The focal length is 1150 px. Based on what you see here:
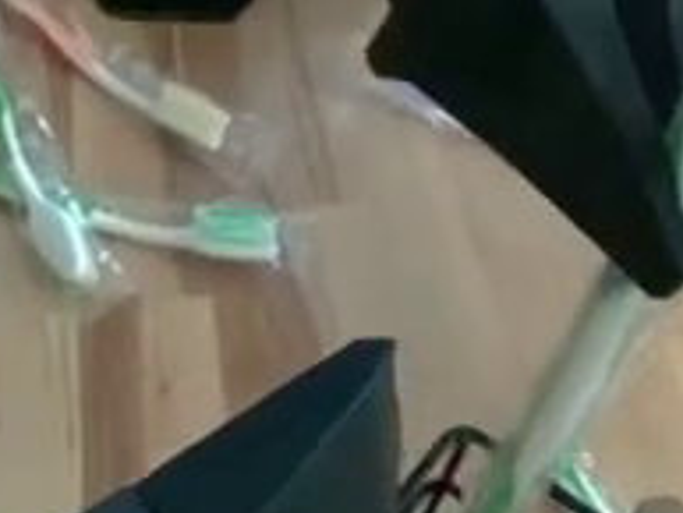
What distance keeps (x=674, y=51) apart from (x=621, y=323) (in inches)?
2.15

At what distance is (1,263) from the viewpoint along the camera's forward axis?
1.343ft

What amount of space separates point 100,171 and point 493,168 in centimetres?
16.4

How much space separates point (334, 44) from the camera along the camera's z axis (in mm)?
538

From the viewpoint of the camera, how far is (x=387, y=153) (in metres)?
0.492

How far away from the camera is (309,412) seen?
0.294 feet

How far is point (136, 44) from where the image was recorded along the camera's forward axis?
502mm

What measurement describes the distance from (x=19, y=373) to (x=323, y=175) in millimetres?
147

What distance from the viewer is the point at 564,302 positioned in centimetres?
45.4

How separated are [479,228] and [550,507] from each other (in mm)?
132

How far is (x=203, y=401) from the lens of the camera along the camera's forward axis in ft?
1.271

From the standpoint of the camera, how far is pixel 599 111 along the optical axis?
0.203 meters

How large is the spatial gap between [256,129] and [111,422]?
153 millimetres

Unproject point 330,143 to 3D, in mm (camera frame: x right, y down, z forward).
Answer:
(-2, -48, 489)

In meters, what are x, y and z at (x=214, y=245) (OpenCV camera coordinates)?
(-0.043, -0.005, 0.432)

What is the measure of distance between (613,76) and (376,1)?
38.2 cm

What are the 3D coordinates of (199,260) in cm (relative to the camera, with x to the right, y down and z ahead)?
(-4.8, 0.1, 42.9)

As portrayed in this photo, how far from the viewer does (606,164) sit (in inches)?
8.09
